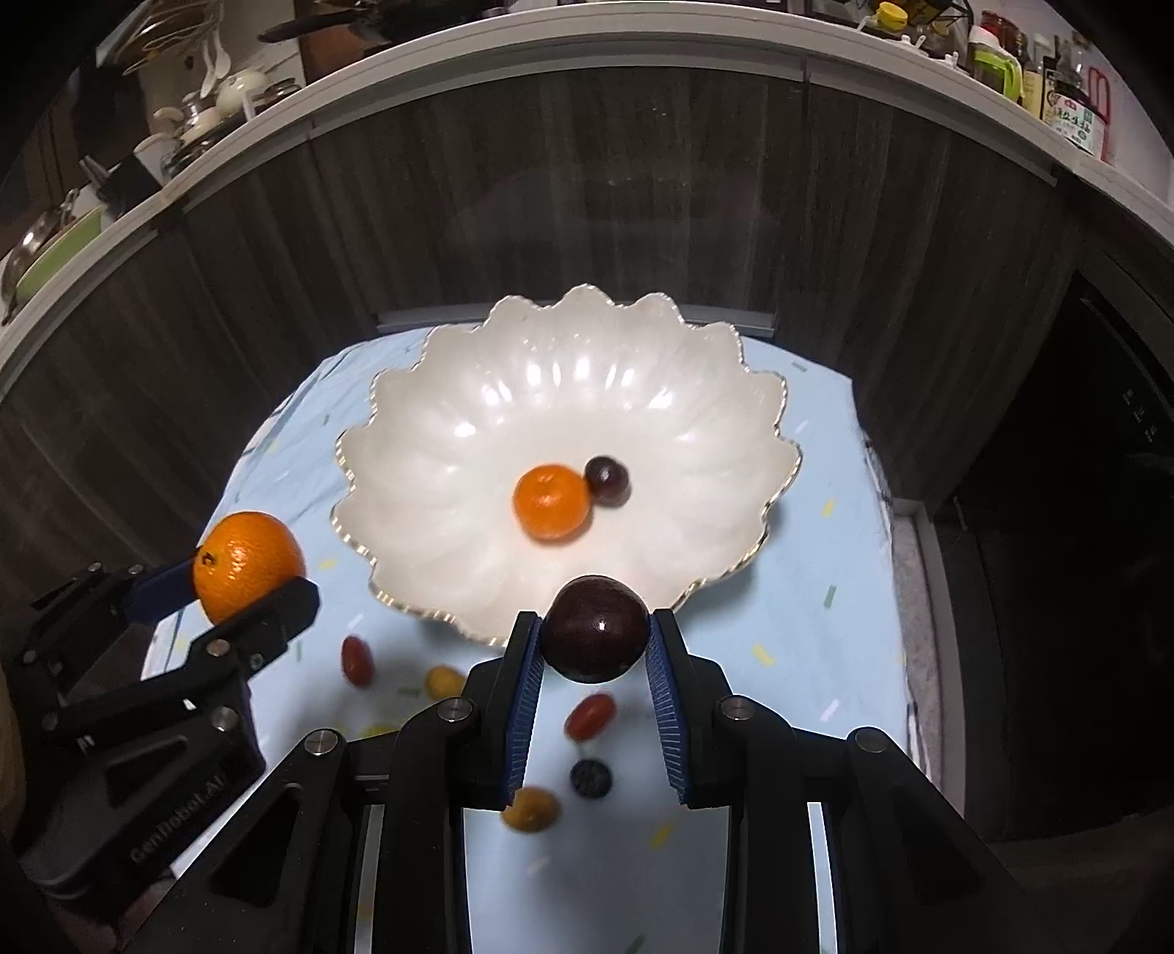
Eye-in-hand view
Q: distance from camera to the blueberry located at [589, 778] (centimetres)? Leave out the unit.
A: 19
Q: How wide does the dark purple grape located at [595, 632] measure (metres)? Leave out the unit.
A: 0.03
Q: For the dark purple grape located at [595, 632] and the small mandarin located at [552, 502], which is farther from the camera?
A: small mandarin
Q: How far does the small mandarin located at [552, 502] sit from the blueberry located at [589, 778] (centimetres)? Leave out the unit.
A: 15
